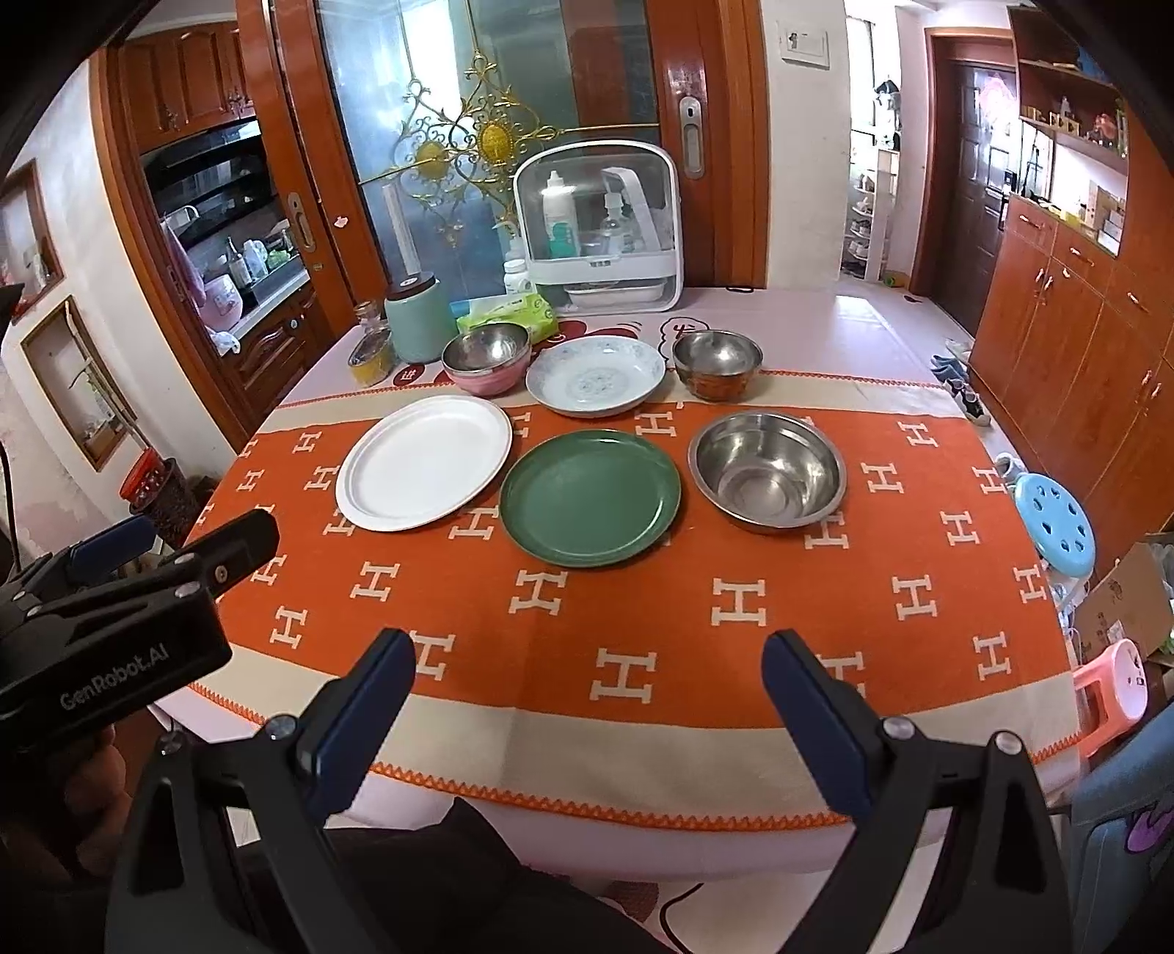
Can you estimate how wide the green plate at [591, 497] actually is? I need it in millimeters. I'd put it at 177 mm.
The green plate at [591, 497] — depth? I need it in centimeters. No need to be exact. Estimated at 44 cm.
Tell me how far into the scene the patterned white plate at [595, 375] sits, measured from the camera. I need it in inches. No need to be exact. 23 in, roughly.
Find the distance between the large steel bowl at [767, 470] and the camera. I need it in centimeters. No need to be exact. 44 cm.
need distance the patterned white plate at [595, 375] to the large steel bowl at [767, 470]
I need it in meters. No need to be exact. About 0.27 m, straight-line.
